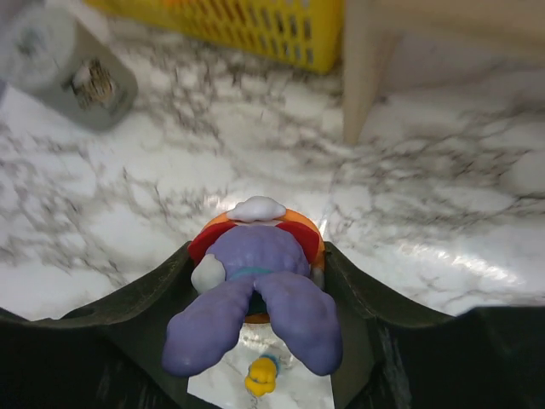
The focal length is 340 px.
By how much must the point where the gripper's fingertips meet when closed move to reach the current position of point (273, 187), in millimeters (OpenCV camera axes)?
(5, -41, 242)

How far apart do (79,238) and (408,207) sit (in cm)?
40.5

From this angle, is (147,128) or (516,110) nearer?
(516,110)

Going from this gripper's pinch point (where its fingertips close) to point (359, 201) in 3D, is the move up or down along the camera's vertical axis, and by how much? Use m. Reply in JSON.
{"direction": "up", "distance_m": 0.025}

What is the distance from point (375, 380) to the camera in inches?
2.70

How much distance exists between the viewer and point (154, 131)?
1.432 ft

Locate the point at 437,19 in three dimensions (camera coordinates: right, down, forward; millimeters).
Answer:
(82, -95, 167)

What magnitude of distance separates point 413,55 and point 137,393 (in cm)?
42.7

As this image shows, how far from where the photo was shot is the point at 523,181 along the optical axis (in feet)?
1.116

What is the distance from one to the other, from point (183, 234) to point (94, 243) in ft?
0.406

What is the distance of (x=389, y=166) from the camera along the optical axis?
36.9cm

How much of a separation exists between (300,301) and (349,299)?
1.3cm

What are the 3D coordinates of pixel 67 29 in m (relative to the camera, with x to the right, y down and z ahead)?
(-0.219, -0.187, 0.349)

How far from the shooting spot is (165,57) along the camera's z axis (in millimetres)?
455

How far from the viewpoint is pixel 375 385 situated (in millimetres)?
69

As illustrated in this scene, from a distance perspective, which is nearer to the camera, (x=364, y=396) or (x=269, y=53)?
(x=364, y=396)

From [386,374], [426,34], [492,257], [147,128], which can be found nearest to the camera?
[386,374]

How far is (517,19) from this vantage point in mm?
157

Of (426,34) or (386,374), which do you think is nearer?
(386,374)

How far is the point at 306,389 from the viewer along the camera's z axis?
1.128 feet

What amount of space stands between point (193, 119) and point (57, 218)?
22.6 cm

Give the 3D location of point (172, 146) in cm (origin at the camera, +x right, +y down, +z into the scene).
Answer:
(-13.1, -7.7, 42.7)

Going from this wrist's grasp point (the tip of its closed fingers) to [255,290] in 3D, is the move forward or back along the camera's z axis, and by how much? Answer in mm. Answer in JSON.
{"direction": "back", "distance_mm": 45}

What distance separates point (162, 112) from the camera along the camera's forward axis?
440 millimetres

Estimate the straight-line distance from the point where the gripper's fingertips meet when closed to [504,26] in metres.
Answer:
0.157

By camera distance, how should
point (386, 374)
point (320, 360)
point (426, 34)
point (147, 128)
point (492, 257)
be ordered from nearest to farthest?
point (386, 374)
point (320, 360)
point (426, 34)
point (492, 257)
point (147, 128)
